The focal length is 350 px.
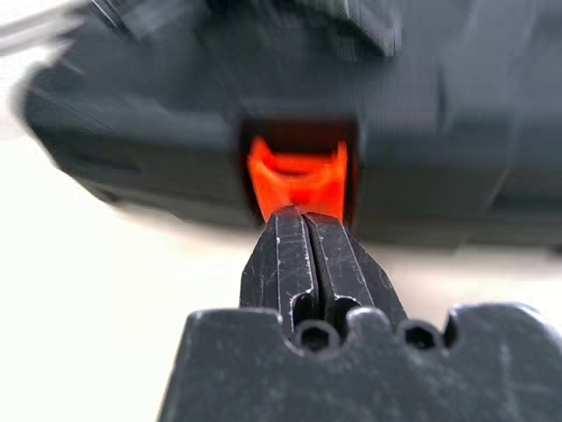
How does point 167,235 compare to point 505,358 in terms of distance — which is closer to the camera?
point 505,358

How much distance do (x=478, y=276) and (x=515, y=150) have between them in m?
0.055

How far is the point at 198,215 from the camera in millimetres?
141

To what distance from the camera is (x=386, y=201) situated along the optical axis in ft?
0.337

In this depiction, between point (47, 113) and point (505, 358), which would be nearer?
point (505, 358)

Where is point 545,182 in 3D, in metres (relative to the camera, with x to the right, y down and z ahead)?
(0.071, -0.007, 0.090)

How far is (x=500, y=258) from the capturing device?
0.125 metres

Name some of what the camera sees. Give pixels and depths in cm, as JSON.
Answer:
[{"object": "orange latch", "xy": [299, 175], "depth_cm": 10.5}]

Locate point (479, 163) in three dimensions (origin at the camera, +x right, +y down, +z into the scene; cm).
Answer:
(5.1, -1.1, 8.7)

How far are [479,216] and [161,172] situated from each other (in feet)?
0.338

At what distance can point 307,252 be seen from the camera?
0.072 metres

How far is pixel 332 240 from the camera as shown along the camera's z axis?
3.04 inches

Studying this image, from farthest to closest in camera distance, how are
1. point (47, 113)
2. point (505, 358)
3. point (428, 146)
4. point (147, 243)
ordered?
point (147, 243), point (47, 113), point (428, 146), point (505, 358)

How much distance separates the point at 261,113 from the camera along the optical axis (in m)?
0.100

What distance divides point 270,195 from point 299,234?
0.030m

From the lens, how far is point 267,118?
0.324 ft

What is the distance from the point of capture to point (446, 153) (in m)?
0.088

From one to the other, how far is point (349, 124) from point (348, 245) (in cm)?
3.7
